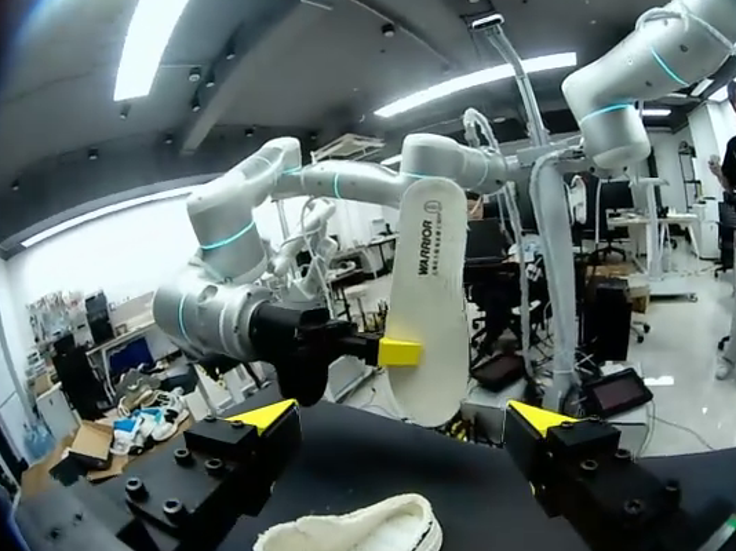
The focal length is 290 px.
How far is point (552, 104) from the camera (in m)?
3.472
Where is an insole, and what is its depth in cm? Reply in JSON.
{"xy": [426, 302], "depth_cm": 27.7}
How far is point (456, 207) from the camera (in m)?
0.261
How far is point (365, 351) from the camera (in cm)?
27.7
